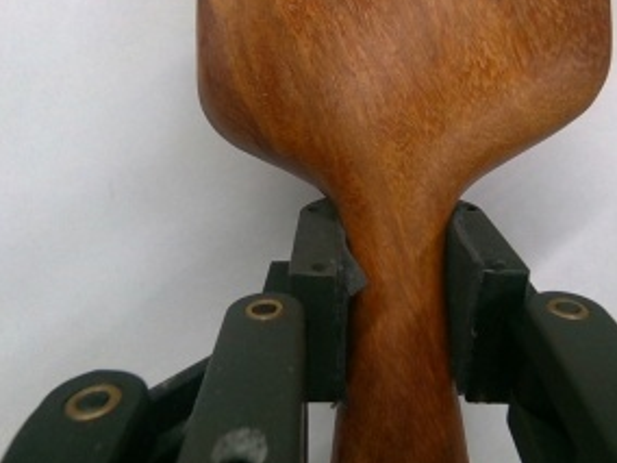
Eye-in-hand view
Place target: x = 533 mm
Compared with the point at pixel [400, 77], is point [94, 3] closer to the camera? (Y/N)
N.

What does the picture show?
A dark robot gripper has its jaws on either side of the narrow neck of a smooth brown wooden object with a wide head, over a plain whitish surface.

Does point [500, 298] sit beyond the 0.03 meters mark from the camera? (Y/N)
Y.

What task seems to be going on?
Grasping a wooden object

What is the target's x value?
The target's x value is 533 mm.

